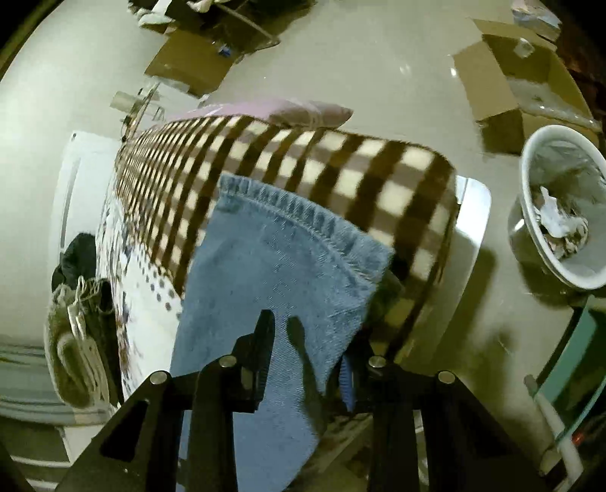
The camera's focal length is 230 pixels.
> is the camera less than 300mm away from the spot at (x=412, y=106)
no
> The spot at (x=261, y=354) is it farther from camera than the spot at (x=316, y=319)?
no
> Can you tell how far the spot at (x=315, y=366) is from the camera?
about 115mm
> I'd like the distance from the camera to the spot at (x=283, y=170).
about 182mm
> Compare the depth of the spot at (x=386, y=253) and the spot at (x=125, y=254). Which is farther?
the spot at (x=125, y=254)
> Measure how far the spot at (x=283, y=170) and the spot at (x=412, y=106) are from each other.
about 746mm
